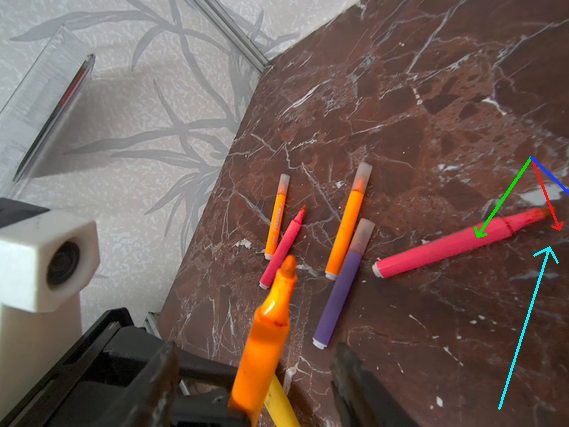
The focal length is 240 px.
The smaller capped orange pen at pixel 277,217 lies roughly 27.9 cm from the fingertips.
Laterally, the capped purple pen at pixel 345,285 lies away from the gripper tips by 9.8 cm to the right.
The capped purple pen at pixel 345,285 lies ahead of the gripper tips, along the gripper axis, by 12.7 cm.
